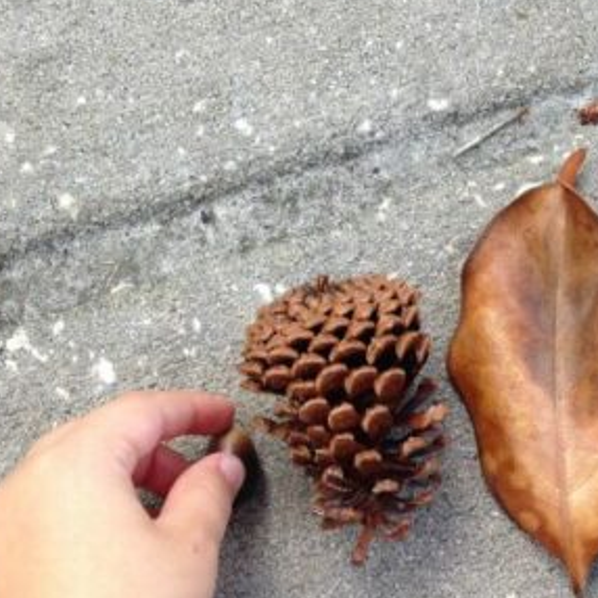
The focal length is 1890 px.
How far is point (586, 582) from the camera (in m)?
0.59
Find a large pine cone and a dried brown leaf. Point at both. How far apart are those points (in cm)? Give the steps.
Large pine cone: pixel (352, 398), depth ≈ 53.8 cm
Dried brown leaf: pixel (565, 373), depth ≈ 57.1 cm
Gap across the image ≈ 6.3 cm
Depth gap = 57.1 − 53.8 = 3.3 cm
Total distance = √(gap across the image² + depth gap²) = √(6.3² + 3.3²) = 7.1 cm
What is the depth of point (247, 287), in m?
0.60
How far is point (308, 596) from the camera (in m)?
0.59
